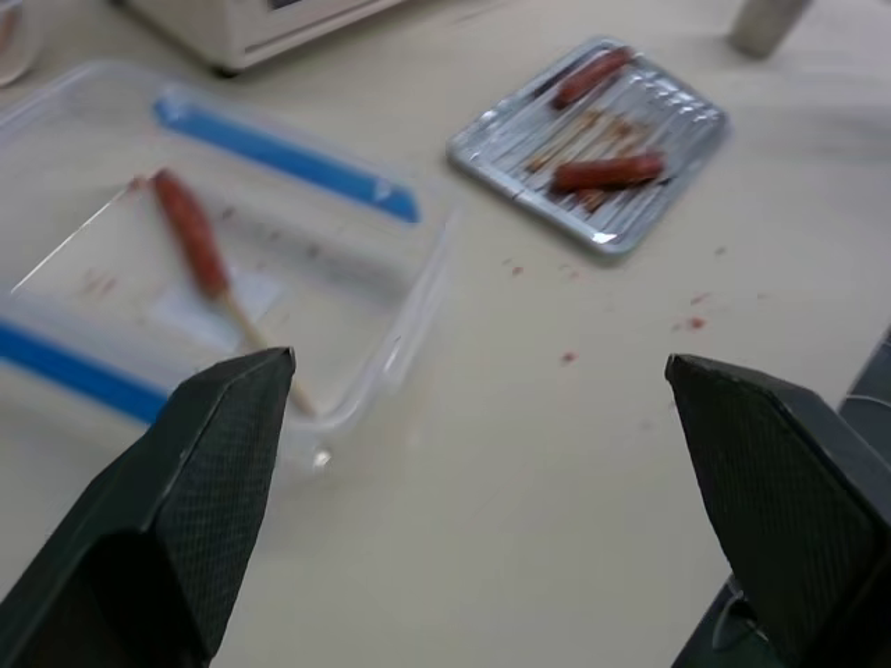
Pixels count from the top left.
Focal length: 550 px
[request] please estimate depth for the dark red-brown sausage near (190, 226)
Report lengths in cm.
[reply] 28.8 cm, roughly.
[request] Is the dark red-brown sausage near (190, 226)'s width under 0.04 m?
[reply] Yes
